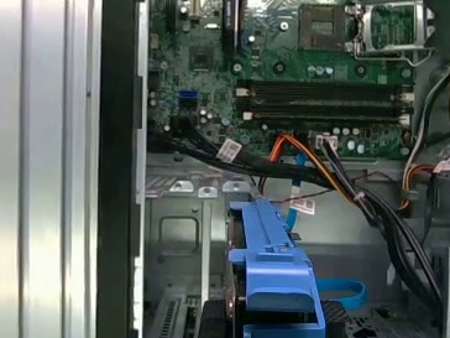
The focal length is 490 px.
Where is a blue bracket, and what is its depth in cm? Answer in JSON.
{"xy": [286, 326], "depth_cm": 12.6}
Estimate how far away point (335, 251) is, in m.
0.471
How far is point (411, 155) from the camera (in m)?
0.446
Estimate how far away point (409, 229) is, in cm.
38.0
